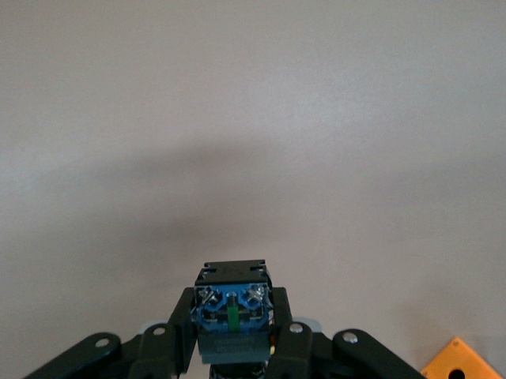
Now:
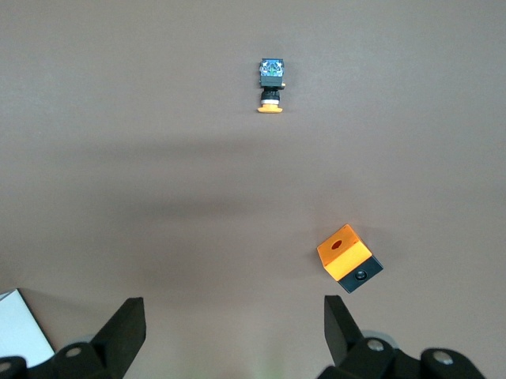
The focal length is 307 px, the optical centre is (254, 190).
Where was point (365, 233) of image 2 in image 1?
[482, 344]
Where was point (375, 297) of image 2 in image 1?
out of view
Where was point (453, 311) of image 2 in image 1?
out of view
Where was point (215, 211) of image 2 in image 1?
hidden
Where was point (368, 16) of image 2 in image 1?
[447, 75]
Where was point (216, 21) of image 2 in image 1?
[247, 111]
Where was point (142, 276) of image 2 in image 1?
out of view
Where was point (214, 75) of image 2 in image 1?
[253, 178]
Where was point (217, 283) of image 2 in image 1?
out of view
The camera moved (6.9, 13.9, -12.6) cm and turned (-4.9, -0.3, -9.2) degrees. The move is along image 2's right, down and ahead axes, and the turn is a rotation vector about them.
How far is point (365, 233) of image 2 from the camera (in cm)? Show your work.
Match in image 1: (482, 344)
Lens distortion: small
Without the rotation = (482, 344) rotated by (4.9, 0.3, 9.2) degrees = (450, 346)
Parallax in y = 346 - 233 = 113 px
Pixels from centre = 346 - 190 = 156 px
Depth = (focal length × move down - pixels from centre × move ahead) / parallax = (307 × 13.9 - 156 × (-12.6)) / 113 = (4267.3 - (-1965.6)) / 113 = 6232.9 / 113 = 55.2 cm
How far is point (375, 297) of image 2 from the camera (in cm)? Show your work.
Match in image 1: out of view, so can't triangulate
Depth by eye ≈ 58.0 cm
